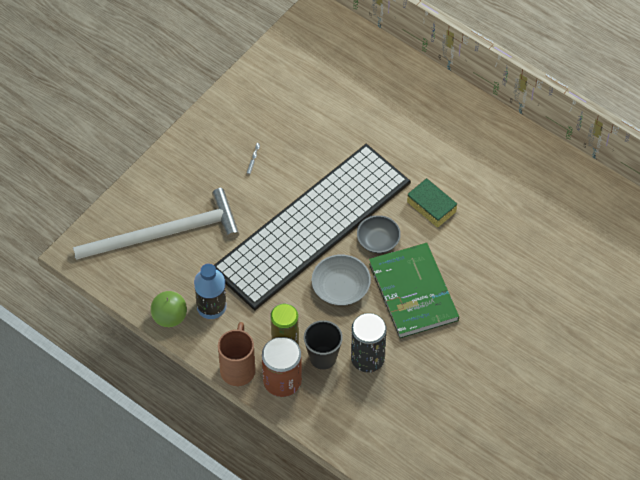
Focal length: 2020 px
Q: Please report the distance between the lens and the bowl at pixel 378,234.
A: 13.3 ft.
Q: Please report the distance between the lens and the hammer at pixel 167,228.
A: 13.2 ft.
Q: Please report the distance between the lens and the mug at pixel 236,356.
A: 12.8 ft.
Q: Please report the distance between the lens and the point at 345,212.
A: 13.3 ft.
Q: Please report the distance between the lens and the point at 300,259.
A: 13.1 ft.
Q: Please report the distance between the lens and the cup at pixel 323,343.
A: 12.8 ft.
